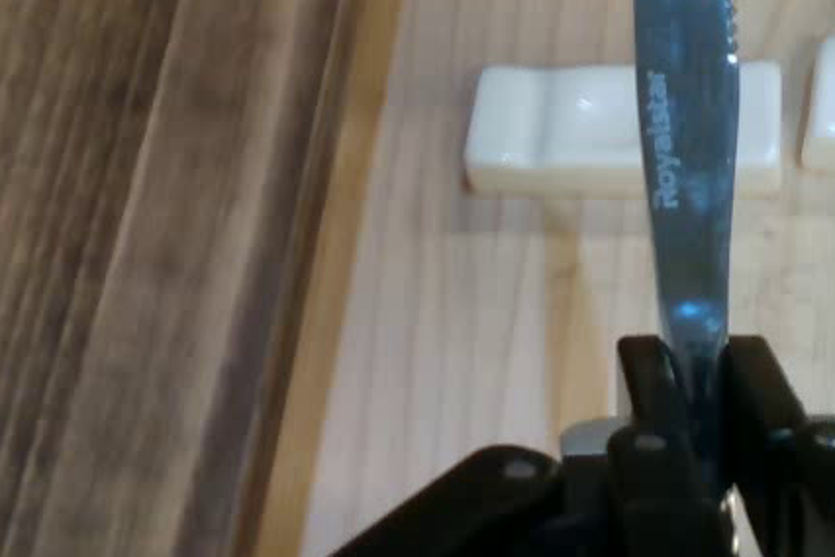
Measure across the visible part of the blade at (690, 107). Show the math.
Physical span ~ 1.5 cm
Edge pixels: (637, 110), (737, 106)
Span in the image = sqrt((737 - 637)**2 + (110 - 106)**2) = 100 px
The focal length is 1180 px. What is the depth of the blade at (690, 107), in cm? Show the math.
Depth = focal length * physical span / span in the image = 1180 * 1.5 / 100 = 17.7 cm
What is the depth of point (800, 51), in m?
0.413
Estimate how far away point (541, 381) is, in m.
0.386
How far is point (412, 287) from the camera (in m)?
0.409
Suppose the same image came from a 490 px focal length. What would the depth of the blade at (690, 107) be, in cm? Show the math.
Depth = focal length * physical span / span in the image = 490 * 1.5 / 100 = 7.3 cm
